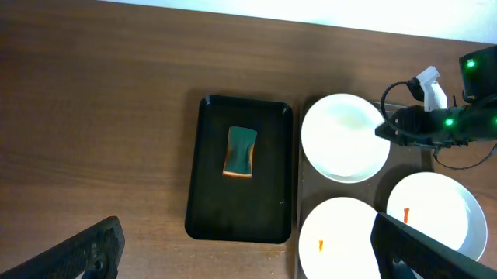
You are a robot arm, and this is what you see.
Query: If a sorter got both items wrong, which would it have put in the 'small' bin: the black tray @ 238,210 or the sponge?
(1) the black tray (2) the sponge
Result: 1
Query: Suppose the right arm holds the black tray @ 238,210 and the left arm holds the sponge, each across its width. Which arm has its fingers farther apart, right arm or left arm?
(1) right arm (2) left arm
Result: 1
